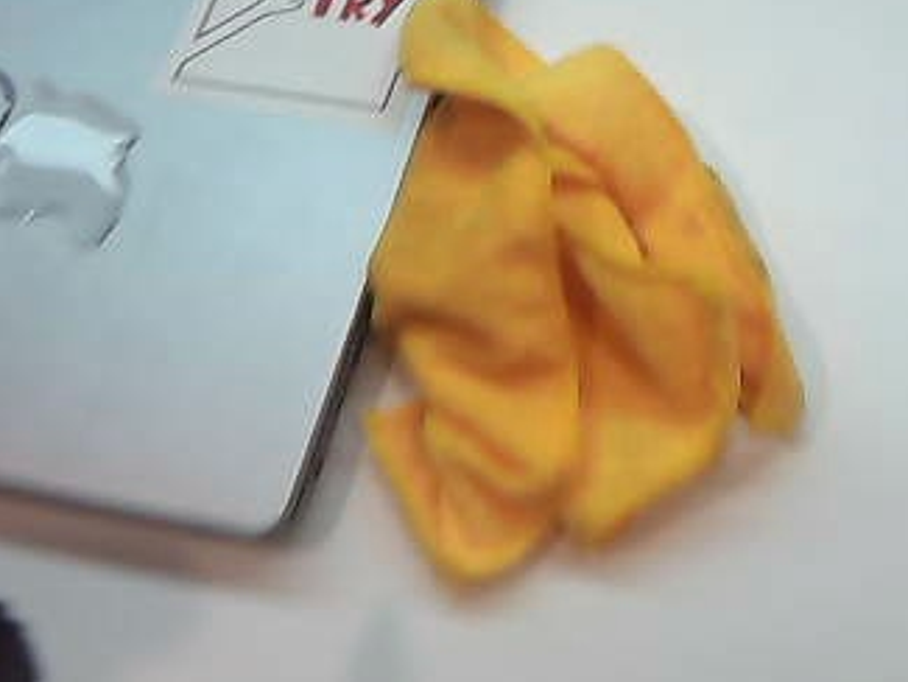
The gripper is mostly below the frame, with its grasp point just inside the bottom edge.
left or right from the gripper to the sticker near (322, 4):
left
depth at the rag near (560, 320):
36.0 centimetres
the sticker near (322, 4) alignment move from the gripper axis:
10.8 centimetres left, 10.7 centimetres down
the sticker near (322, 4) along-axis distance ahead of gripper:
34.8 centimetres
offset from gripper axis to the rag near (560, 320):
1.6 centimetres left, 14.6 centimetres down
